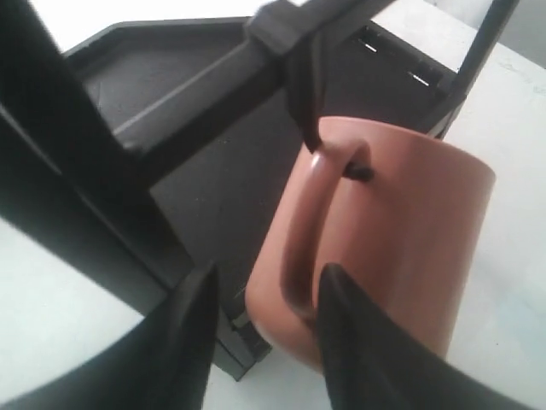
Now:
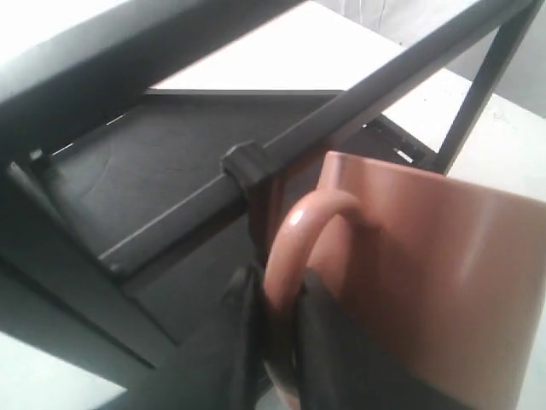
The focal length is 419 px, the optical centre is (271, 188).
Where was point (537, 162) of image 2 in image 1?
out of view
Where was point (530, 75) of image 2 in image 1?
out of view
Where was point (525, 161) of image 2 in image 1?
out of view
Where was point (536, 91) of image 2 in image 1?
out of view
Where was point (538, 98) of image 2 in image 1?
out of view
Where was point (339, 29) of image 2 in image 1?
out of view
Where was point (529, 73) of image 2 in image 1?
out of view
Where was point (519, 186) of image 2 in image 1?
out of view
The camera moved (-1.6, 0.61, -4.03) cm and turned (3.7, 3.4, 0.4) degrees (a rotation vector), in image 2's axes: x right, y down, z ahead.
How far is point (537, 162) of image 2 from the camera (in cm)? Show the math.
In image 1: out of view, so can't triangulate
Depth: about 52.6 cm
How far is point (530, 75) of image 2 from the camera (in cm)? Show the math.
In image 1: out of view, so can't triangulate
Depth: about 63.2 cm
